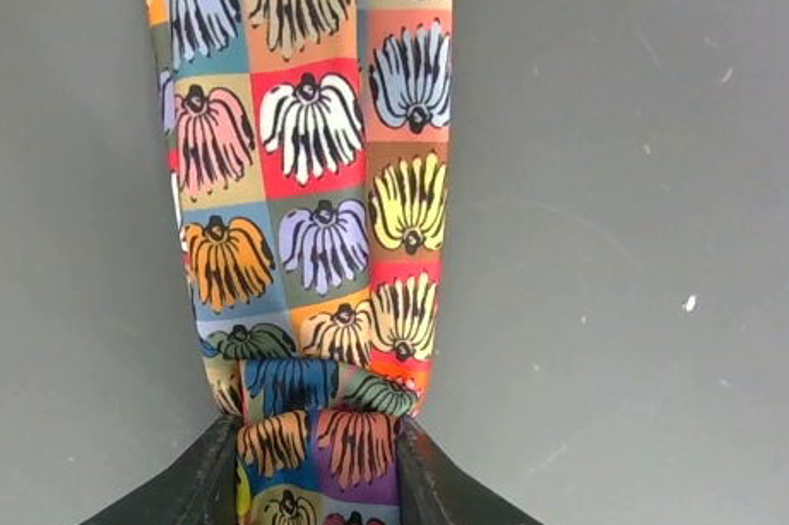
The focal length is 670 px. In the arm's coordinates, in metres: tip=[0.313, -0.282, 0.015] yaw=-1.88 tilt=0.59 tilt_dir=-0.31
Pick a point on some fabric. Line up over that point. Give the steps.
Fabric: pixel (302, 50)
Spot straight below the gripper: (317, 432)
Gap right in the image ≈ -0.002 m
Gap up in the image ≈ 0.077 m
Image right, in the arm's axes = (cos(yaw), sin(yaw)) = (cos(-1.88), sin(-1.88)) = (-0.304, -0.953)
Image up, in the arm's axes = (-sin(yaw), cos(yaw)) = (0.953, -0.304)
Move = gap right × image right + gap up × image up = -0.002 × (-0.304, -0.953) + 0.077 × (0.953, -0.304) = (0.074, -0.022) m
Target = tip + move = (0.313, -0.282) + (0.074, -0.022) = (0.387, -0.304) m
Length of the move = √(0.074² + (-0.022)²) = 0.077 m
Lined up before the move (within 0.02 m)? 0.077 ≥ 0.02, so no
